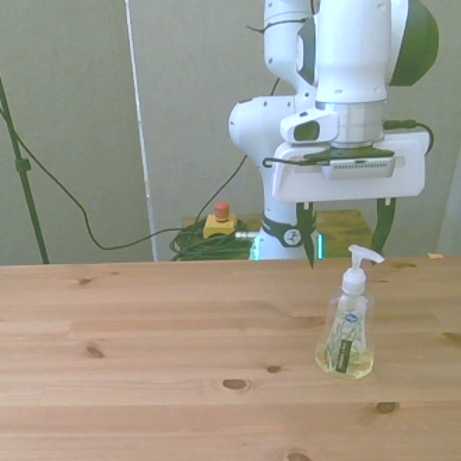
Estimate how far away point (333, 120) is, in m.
0.659
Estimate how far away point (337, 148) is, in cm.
68.9
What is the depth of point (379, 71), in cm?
63.8
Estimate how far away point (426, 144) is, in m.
0.704
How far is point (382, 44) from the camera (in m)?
0.622
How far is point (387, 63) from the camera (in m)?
0.642
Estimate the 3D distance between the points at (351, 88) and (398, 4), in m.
0.177
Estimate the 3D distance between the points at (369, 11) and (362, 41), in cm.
2.9
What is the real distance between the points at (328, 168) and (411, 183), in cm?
10.9
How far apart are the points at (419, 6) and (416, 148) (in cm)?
18.4
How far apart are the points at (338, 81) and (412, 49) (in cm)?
13.1
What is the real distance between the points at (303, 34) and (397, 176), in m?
0.213
